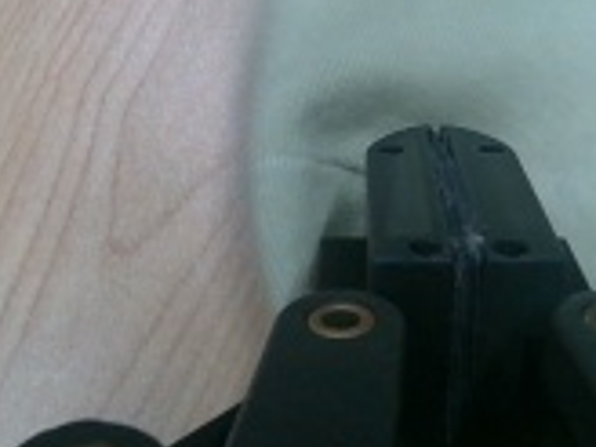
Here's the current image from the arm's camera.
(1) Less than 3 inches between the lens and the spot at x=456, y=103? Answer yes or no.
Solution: No.
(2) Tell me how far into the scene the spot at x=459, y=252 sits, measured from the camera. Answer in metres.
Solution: Around 0.076 metres.
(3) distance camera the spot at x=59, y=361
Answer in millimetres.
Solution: Around 114 millimetres.
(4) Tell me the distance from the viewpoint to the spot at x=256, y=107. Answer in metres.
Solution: Around 0.107 metres.
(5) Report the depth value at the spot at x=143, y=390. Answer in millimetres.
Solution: Around 111 millimetres.
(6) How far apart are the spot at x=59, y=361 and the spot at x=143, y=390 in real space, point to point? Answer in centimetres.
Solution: Around 1.3 centimetres.
